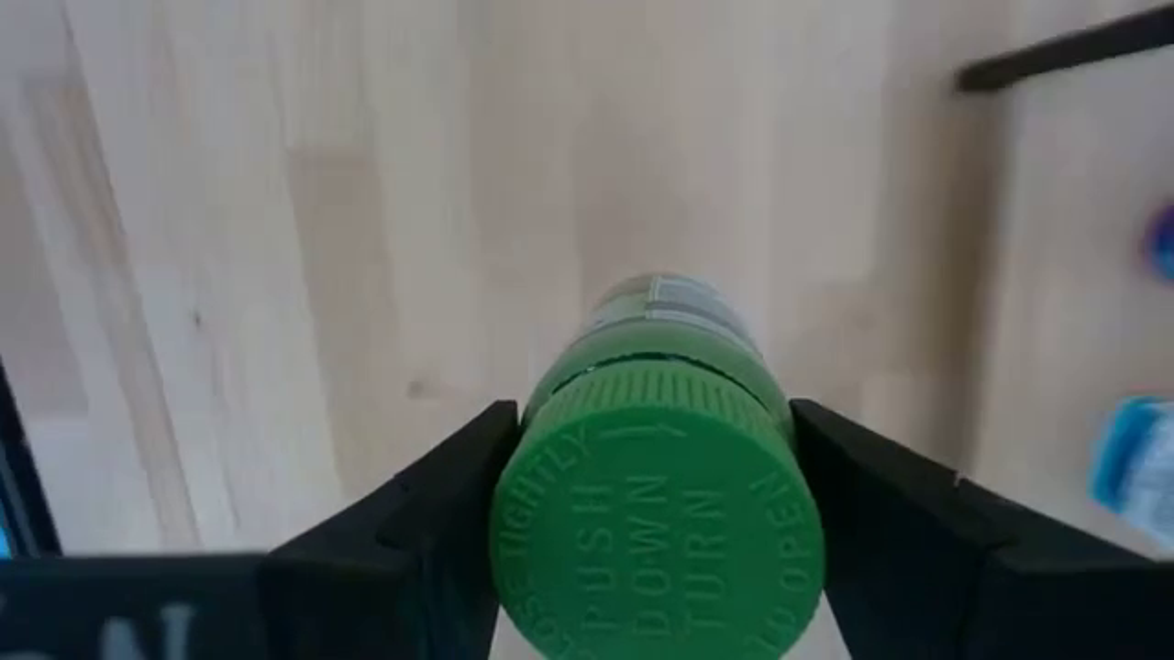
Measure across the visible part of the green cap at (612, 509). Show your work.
Physical size ≈ 4.0 cm
Endpoints: (494, 509), (815, 509)
Size in the image = 815 - 494 = 321 px
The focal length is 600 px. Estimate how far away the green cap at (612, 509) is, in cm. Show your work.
Depth = focal length × physical size / size in the image = 600 × 4.0 / 321 = 7.5 cm
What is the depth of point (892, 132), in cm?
26.6
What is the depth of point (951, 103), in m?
0.262
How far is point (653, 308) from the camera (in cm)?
11.3
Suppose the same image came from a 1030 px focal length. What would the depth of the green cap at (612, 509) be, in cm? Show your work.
Depth = focal length × physical size / size in the image = 1030 × 4.0 / 321 = 12.8 cm
